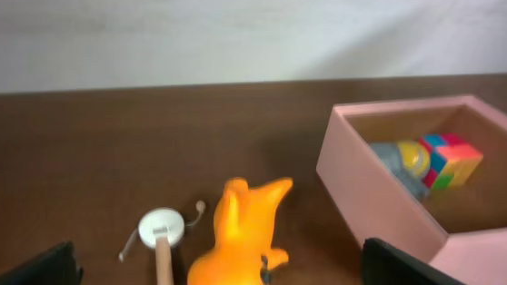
(1) Estimate how far the coloured cube seen at column 454, row 158 sits to the left or right of the gripper tips.
a) right: 0.28 m
b) left: 0.28 m
Solution: a
(2) on the wrist cam picture how far up or down is the orange toy seen at column 228, row 279 from where the fingers aim
a) up: 0.12 m
b) down: 0.12 m
Solution: b
(3) Along the tool's pointing axis, how far past the tip is the coloured cube seen at column 454, row 158?
a) 0.12 m
b) 0.06 m
c) 0.24 m
Solution: c
(4) What's the remaining forward stroke to the orange toy seen at column 228, row 279?
a) 0.01 m
b) 0.09 m
c) 0.02 m
d) 0.04 m
Solution: b
